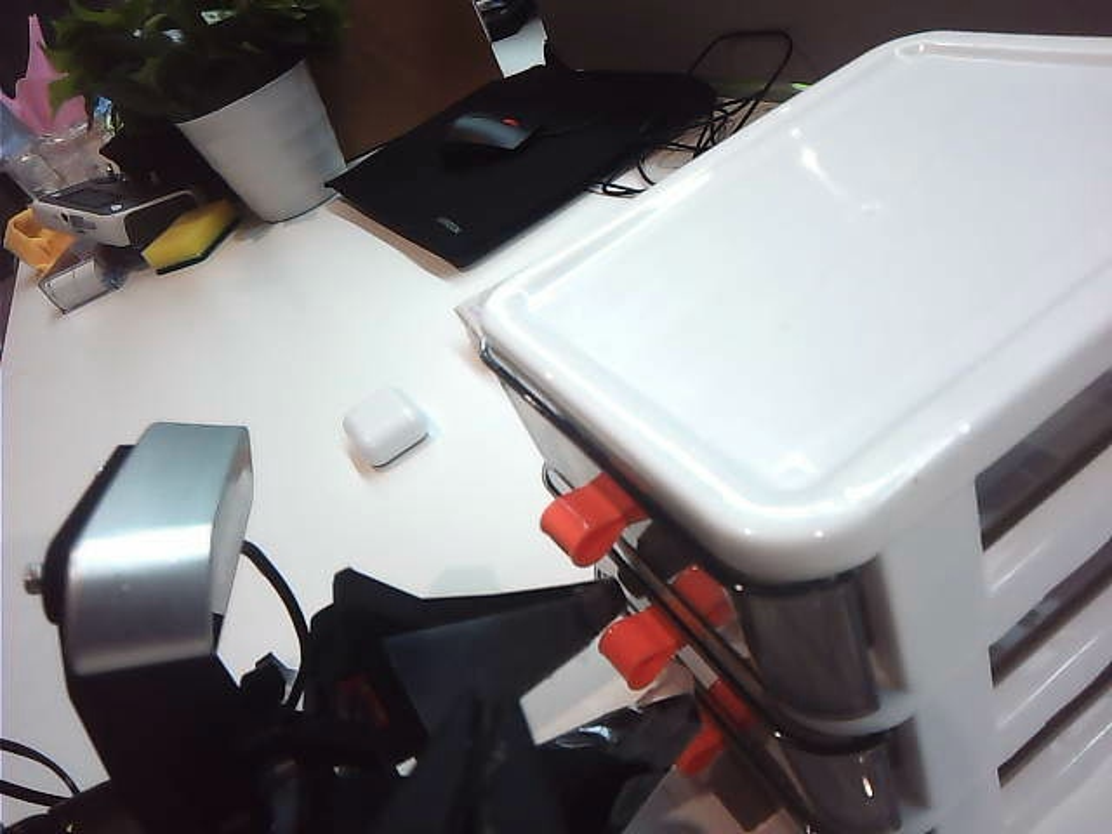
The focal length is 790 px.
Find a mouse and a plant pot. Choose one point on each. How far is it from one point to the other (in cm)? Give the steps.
Mouse: at (476, 134), depth ≈ 74.1 cm
Plant pot: at (271, 146), depth ≈ 87.3 cm
Offset in the image plane ≈ 24.2 cm
Depth offset = 87.3 − 74.1 = 13.2 cm
Distance = √(offset in the image plane² + depth offset²) = √(24.2² + 13.2²) = 27.6 cm
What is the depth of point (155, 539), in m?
0.146
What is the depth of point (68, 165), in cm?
114.3
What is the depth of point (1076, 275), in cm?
14.0
